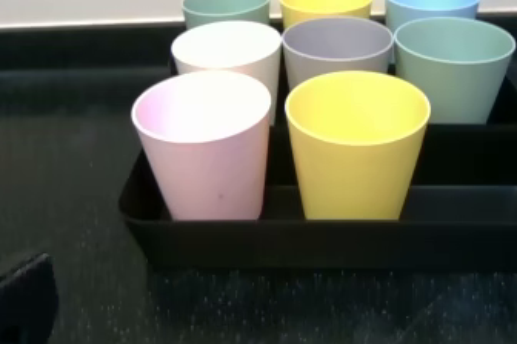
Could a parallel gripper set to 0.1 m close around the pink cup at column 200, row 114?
yes
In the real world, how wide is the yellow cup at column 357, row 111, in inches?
approx. 2.4 in
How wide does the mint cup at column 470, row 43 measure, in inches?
approx. 2.5 in
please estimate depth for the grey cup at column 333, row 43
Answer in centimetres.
approx. 35.8 cm
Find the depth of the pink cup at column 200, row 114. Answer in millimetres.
approx. 286 mm
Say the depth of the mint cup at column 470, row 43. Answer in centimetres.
approx. 34.0 cm
